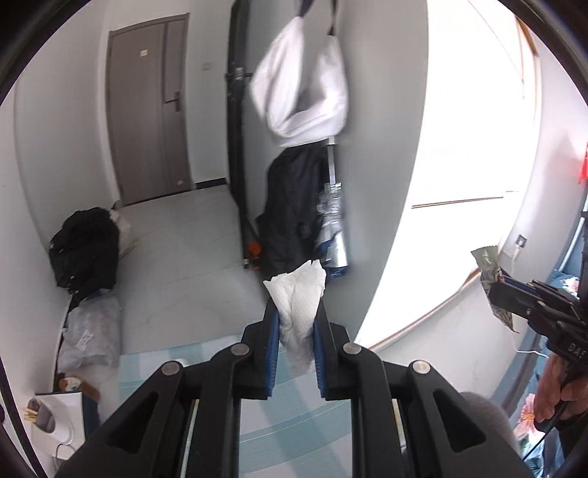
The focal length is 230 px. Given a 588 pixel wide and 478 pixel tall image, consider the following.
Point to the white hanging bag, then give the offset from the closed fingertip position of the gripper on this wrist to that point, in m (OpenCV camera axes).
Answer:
(305, 84), offset (0.026, -0.390, 0.259)

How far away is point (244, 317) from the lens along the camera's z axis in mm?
984

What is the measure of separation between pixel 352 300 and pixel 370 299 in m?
0.076

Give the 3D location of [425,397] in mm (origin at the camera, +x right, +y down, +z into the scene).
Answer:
(41, 46, 51)

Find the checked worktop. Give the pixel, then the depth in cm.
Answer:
[294,423], 30.3 cm

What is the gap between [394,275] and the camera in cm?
49.0

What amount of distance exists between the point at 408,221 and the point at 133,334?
1147 mm

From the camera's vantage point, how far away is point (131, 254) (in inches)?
50.51

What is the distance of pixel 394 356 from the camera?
83.1cm

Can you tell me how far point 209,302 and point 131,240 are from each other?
846 millimetres

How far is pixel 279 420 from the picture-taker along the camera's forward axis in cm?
30.7

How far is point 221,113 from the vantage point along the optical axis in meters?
1.899

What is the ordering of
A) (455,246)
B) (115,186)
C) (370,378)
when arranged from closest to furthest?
(370,378), (455,246), (115,186)

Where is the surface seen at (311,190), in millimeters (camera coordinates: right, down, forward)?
(41, -137, 501)

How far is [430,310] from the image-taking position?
88.0 centimetres

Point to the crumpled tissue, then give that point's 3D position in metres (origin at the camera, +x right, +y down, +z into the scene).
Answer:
(298,294), at (0.003, 0.023, 0.117)

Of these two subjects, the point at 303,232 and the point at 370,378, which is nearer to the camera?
the point at 370,378

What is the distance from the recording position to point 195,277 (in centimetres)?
116.8

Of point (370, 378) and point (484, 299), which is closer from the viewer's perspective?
point (370, 378)

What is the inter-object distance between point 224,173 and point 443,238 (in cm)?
229.6
